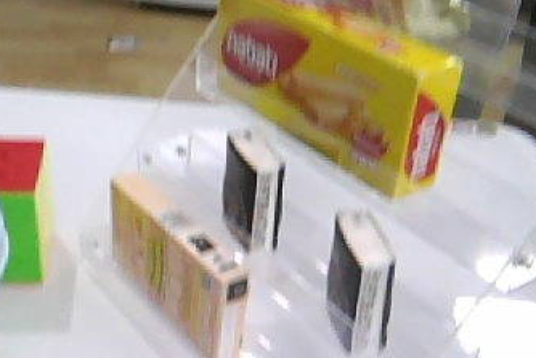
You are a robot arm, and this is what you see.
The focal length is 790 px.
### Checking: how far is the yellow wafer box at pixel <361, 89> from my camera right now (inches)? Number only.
18.9

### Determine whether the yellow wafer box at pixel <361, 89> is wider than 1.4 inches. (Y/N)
Y

